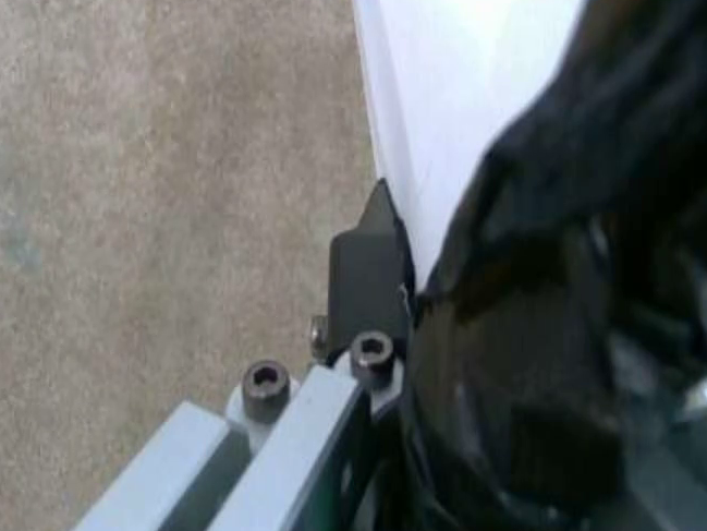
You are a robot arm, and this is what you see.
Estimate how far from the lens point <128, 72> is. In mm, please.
432 millimetres
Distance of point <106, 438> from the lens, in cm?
36.6 centimetres
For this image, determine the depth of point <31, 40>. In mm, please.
410 millimetres
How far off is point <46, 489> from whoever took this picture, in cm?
34.7 centimetres
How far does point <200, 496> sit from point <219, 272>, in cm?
35.6 centimetres
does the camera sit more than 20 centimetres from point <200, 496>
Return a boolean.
false
